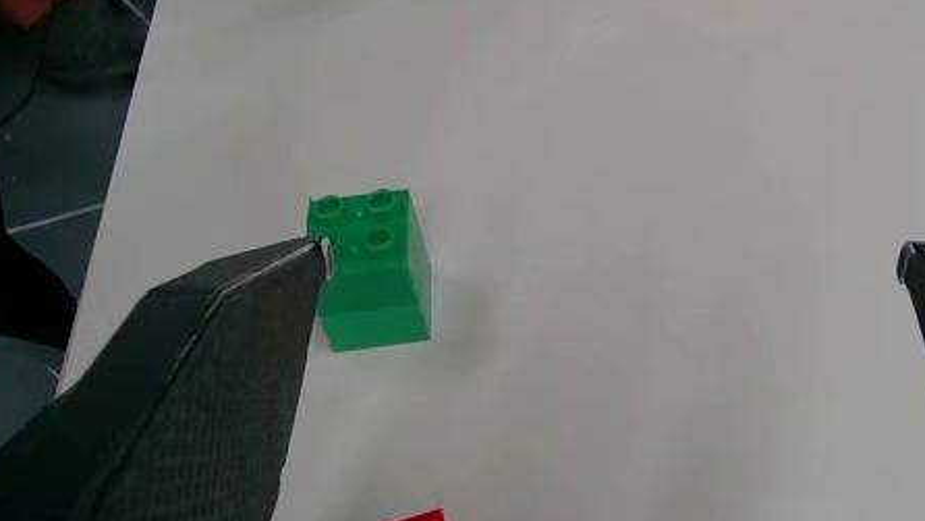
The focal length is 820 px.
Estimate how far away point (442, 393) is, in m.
0.234
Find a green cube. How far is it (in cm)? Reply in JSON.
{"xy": [376, 295], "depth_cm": 22.7}
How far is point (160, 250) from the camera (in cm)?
28.3
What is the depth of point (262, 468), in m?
0.080
